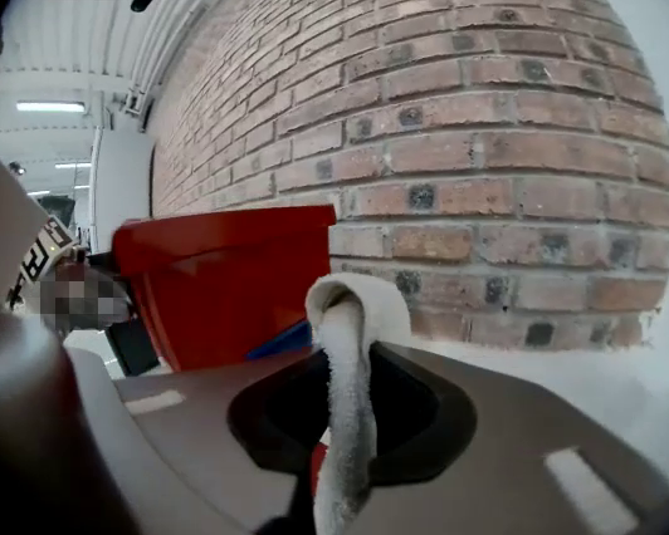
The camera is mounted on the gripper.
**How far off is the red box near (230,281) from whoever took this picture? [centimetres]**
13.3

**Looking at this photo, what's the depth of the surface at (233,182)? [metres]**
0.470

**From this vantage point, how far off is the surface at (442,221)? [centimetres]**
21.8

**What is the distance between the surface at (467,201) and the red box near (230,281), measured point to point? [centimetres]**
26.6

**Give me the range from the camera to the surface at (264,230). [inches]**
5.5

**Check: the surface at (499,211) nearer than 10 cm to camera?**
No

